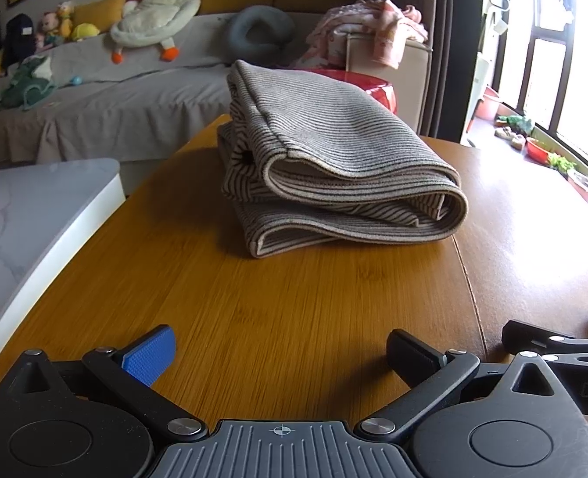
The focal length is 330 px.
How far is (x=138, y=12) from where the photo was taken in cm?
125.6

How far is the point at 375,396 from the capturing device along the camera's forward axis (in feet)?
0.44

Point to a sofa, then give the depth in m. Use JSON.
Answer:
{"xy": [104, 93], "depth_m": 1.061}

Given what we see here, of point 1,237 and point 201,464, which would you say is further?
point 1,237

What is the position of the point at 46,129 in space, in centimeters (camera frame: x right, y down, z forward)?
(-97.4, -45.0, 98.1)

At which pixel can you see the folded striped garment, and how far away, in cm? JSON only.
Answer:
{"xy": [336, 168], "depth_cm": 18.9}

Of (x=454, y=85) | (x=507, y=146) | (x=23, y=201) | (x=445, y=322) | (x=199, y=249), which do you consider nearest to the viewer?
(x=445, y=322)

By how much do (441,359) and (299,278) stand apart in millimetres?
111

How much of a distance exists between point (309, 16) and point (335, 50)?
0.65 metres

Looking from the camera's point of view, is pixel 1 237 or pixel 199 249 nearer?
pixel 199 249

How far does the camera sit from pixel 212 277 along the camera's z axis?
19.3 centimetres

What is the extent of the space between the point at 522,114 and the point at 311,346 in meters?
3.75

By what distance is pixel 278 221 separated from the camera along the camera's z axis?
195 millimetres

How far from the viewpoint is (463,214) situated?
0.724 feet

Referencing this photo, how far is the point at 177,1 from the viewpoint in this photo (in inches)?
49.76

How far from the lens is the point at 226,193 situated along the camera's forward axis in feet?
0.75

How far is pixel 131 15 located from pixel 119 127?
86.3 centimetres

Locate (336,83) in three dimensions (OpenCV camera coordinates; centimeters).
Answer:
(4.3, -15.4, 30.0)

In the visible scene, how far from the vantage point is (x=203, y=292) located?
182 mm
